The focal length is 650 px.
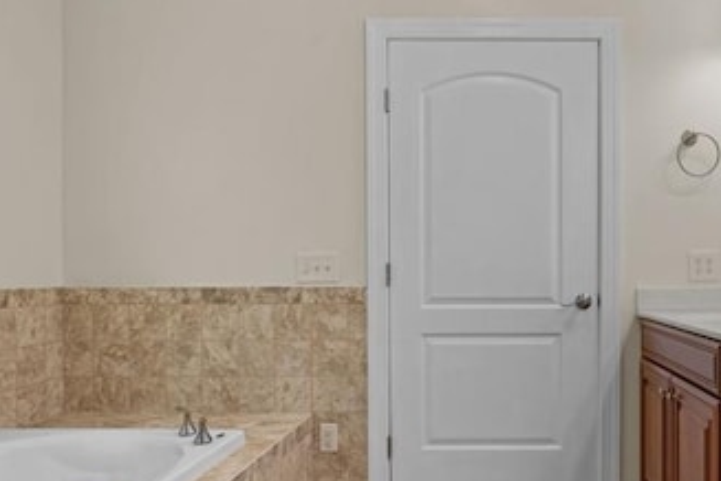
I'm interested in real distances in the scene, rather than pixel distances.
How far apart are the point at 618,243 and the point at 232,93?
1.67m

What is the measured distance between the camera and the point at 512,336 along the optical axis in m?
2.53

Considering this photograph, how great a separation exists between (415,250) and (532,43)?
37.5 inches

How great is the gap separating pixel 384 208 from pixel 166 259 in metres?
0.91

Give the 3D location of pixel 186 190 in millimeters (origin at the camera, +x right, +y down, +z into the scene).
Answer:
(-669, -190, 2833)

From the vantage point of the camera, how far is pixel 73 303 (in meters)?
2.90

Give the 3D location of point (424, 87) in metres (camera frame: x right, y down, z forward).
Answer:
(0.27, -0.61, 2.64)

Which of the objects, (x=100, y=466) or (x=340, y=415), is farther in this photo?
(x=340, y=415)

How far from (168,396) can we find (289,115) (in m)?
1.23

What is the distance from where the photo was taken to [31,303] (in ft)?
8.95

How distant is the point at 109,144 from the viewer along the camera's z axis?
2906 millimetres

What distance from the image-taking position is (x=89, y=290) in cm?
289

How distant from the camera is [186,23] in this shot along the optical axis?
2862 mm

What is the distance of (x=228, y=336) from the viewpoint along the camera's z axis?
275 cm

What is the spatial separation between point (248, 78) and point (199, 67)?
20 centimetres

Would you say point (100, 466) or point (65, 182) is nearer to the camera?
point (100, 466)

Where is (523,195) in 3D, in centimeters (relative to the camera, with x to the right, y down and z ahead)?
(66, -18, 254)

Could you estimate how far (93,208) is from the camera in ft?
9.54

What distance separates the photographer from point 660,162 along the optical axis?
2.46 m

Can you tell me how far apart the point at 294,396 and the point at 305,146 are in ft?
3.30
